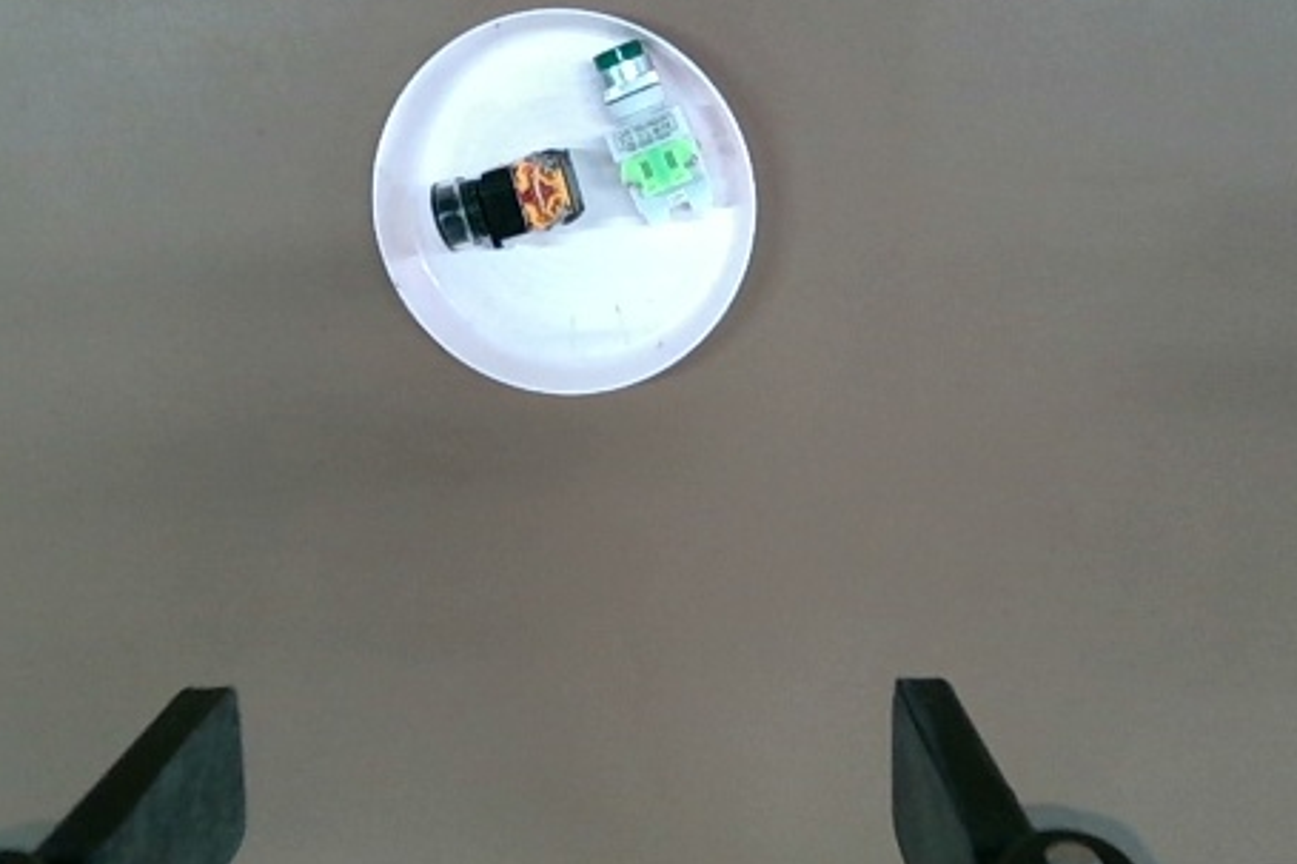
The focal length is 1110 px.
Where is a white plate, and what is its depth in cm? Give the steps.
Position in the image: (588, 306)
Edges: (564, 9), (564, 392)
Size in pixels = 392 - 9 = 383 px
Physical size ≈ 18.4 cm
Depth = focal length · physical size / size in pixels = 1110 · 18.4 / 383 = 53.3 cm
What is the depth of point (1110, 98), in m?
0.501
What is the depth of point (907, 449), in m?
0.547
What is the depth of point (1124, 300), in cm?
52.0
